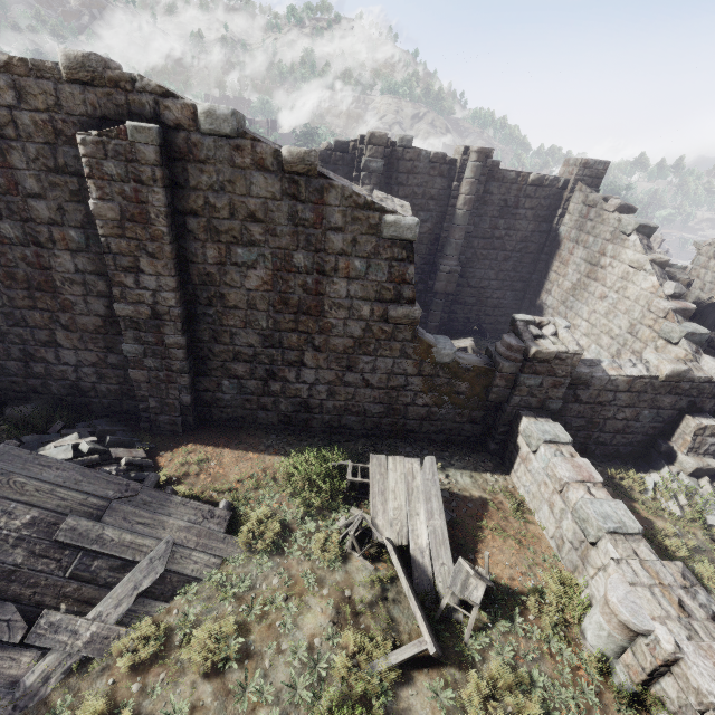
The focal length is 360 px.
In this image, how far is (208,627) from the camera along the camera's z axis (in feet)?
17.5

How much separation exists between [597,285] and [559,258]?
9.83ft

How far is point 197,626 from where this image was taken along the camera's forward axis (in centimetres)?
545

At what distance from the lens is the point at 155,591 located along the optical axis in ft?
18.7

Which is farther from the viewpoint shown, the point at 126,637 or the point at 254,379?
the point at 254,379

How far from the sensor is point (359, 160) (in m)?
14.7

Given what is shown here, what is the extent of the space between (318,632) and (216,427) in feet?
18.6

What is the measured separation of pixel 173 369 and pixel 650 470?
13062 millimetres

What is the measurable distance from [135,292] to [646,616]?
1029 centimetres

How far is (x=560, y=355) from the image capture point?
858 cm

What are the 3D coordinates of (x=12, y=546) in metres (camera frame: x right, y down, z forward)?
(-5.10, 2.80, 5.29)

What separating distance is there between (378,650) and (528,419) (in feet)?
20.0

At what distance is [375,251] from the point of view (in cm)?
756

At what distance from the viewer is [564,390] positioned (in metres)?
9.09

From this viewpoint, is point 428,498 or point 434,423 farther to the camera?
point 434,423

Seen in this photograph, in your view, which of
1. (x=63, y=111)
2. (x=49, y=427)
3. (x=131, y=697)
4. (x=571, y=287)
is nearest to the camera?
(x=131, y=697)

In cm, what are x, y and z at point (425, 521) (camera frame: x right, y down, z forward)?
(134, 325, 709)

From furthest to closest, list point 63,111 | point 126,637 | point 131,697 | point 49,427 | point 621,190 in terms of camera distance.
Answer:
point 621,190 > point 49,427 > point 63,111 > point 126,637 > point 131,697

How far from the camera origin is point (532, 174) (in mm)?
15289

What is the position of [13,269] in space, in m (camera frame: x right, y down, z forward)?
(-7.17, -1.83, 7.46)

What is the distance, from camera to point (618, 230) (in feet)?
41.9

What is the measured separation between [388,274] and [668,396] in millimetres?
8490
